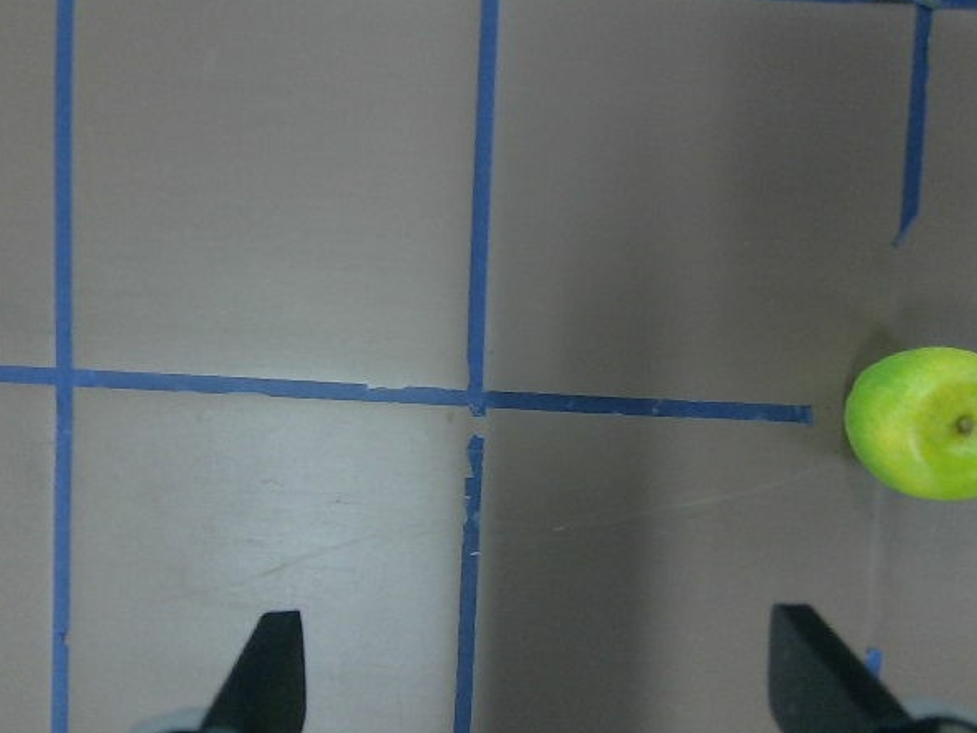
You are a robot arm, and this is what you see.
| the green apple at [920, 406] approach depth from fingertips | 22.9cm |
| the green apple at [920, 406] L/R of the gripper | right |
